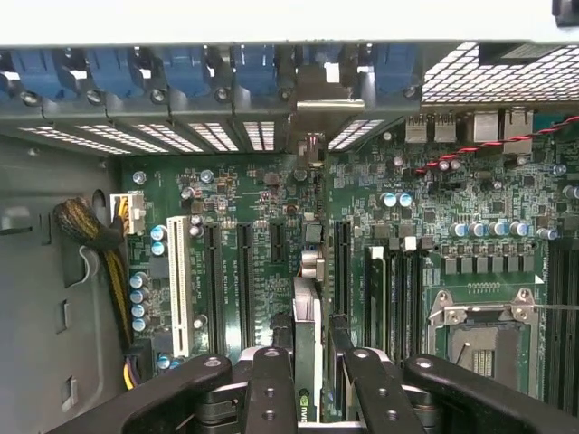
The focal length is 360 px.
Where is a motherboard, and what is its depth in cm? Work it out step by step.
Position in the image: (441, 264)
Opposite edges: (128, 245), (561, 265)
Apparent size = sqrt((561 - 128)**2 + (265 - 245)**2) = 433 px
True size ~ 28.2 cm
Depth = focal length * true size / apparent size = 360 * 28.2 / 433 = 23.4 cm
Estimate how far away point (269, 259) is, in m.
0.228
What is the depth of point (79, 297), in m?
0.183
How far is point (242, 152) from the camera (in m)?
0.220
